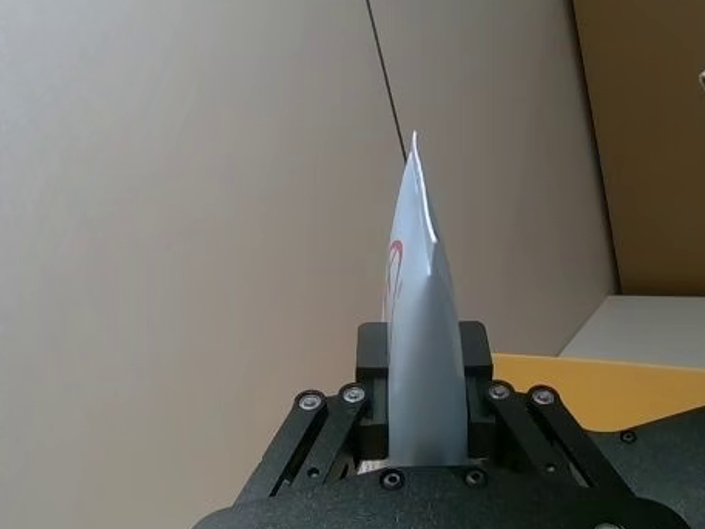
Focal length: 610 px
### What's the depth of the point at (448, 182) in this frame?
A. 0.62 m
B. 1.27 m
A. 0.62 m

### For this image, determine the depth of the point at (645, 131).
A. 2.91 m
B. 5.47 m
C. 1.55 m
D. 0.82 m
D. 0.82 m

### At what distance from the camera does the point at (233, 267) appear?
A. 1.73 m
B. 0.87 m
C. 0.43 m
C. 0.43 m

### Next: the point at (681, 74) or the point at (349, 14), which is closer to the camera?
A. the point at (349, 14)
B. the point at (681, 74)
A. the point at (349, 14)

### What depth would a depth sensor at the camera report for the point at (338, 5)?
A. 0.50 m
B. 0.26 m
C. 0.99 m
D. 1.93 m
A. 0.50 m

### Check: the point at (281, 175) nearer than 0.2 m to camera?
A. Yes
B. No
B. No

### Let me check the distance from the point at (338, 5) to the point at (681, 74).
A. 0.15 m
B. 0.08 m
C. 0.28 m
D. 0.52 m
D. 0.52 m

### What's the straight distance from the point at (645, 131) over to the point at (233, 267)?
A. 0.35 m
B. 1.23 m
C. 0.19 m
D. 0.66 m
D. 0.66 m

